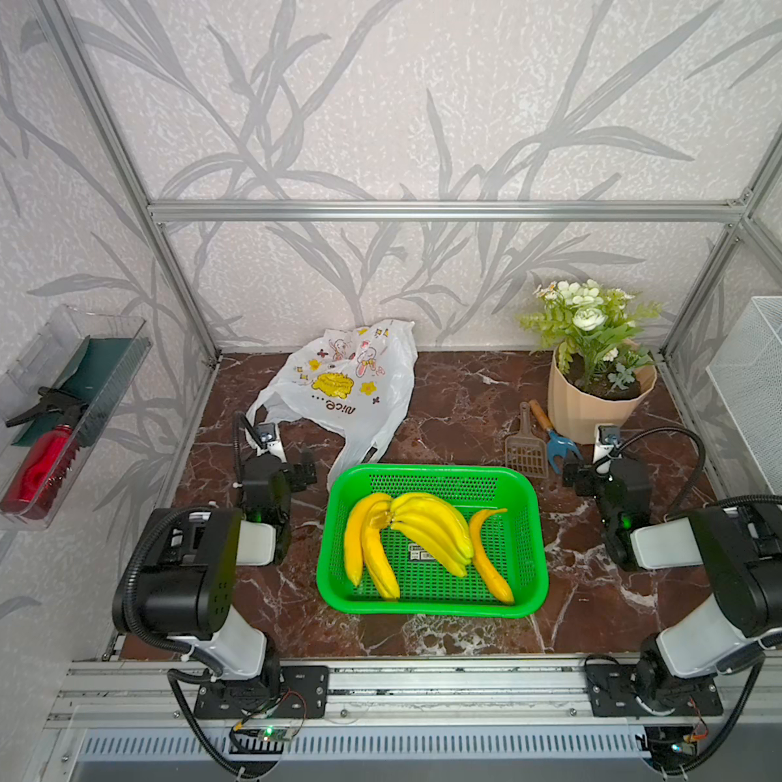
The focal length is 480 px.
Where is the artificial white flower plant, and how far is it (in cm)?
(590, 326), 86.0 cm
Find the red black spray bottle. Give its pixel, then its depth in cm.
(34, 487), 57.0 cm
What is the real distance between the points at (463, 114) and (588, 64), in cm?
21.4
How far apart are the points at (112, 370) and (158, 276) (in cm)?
41.9
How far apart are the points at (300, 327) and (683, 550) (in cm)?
95.7
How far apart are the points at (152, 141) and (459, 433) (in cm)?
82.0
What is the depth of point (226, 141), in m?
0.87
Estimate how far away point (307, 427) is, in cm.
107.6
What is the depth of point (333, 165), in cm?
91.2
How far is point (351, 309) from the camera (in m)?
1.18
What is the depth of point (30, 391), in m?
0.69
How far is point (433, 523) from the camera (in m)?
0.86
